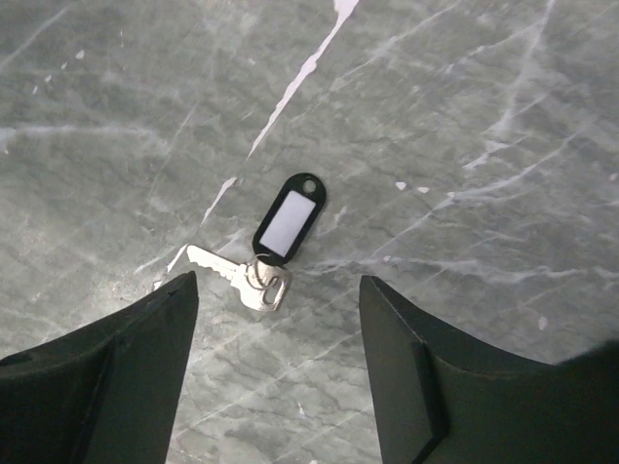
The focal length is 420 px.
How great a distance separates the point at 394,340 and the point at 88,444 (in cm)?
6.1

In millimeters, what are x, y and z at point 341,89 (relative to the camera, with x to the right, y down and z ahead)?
(15, -69, 204)

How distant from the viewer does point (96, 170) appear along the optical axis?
0.690ft

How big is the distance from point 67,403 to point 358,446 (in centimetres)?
17.9

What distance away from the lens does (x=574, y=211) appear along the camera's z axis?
0.201m

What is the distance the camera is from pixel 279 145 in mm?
206

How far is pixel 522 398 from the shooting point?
1.86 inches

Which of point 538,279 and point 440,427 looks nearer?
point 440,427

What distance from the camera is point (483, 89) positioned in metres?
0.201

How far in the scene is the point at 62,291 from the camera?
0.699ft

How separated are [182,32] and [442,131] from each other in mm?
136

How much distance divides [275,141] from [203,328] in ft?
0.327

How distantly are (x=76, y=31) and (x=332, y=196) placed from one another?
6.08 inches

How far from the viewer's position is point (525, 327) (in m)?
0.204

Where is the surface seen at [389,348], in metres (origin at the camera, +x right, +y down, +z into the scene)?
(0.018, 0.026, 0.097)

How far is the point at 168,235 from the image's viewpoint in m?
0.210

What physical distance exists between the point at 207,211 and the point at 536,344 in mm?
171

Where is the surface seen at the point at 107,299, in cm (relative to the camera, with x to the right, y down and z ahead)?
(-10.3, 3.5, 21.2)

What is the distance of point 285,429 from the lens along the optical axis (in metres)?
0.210

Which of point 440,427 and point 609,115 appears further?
point 609,115
